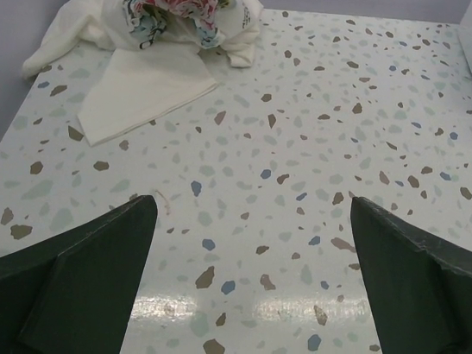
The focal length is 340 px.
**By how much should the gripper move forward to bring its tips level with the cloth at x=157, y=29?**
around 0.376 meters

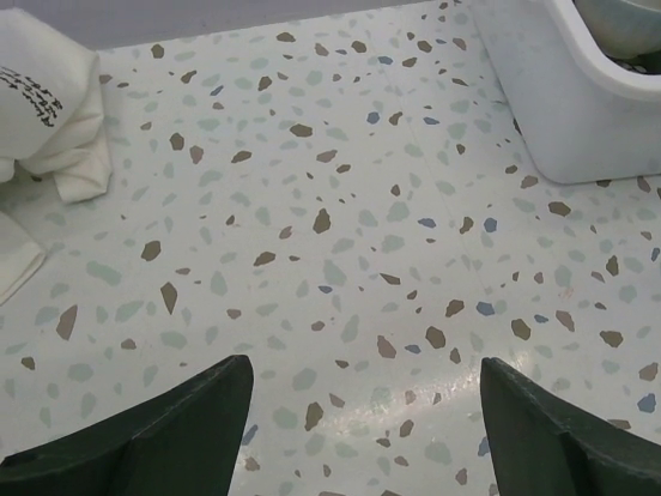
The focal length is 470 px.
**By how much should the gripper move forward to bring its tips level with the bowl at x=626, y=29?**
around 0.346 meters

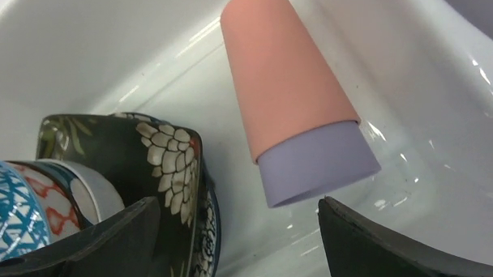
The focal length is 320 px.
**By how much should the gripper move forward to bring its tips level with the floral plate at x=147, y=159?**
around 0.103 meters

